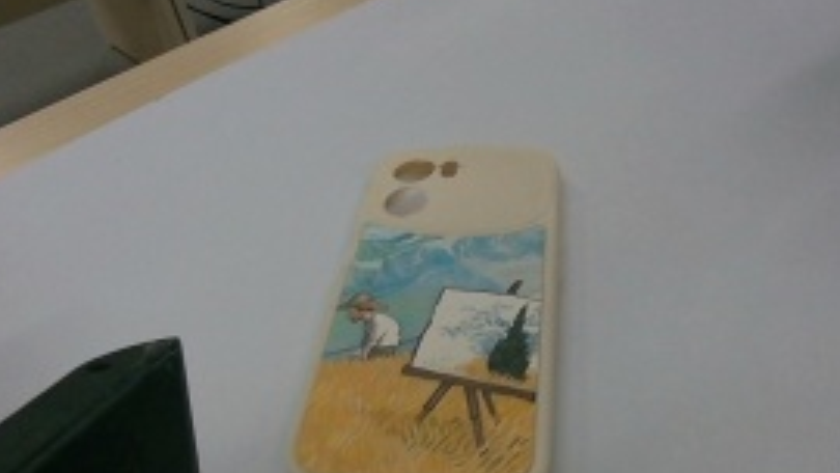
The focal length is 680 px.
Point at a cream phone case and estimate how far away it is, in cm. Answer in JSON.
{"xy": [427, 409], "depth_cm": 21.1}
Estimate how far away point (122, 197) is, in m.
0.321
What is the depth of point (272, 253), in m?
0.285
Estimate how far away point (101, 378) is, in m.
0.076
